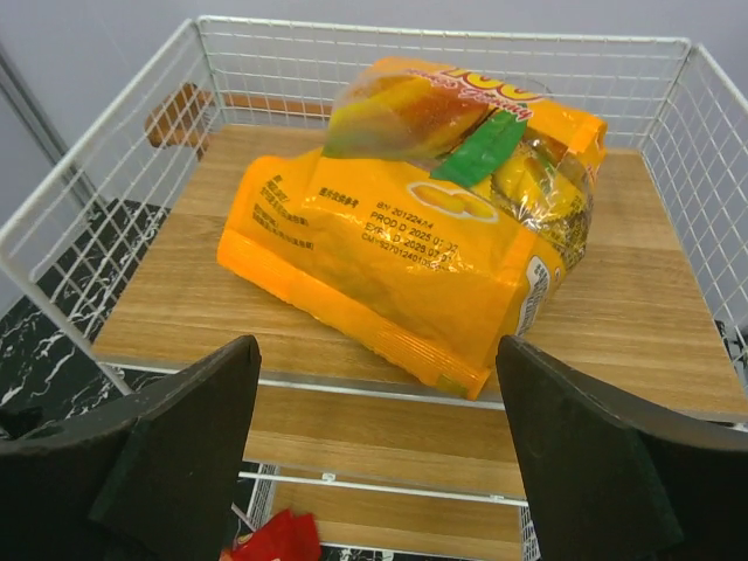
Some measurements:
### How far does the arm still need to advance before the fingertips are even with the orange-yellow candy bag at pixel (418, 263) (centimetres)? Use a full sentence.
The approach-axis offset between the TCP and the orange-yellow candy bag at pixel (418, 263) is 2.9 cm.

### Operator question: is the orange-yellow candy bag at pixel (418, 263) on the right of the gripper? True or false?
true

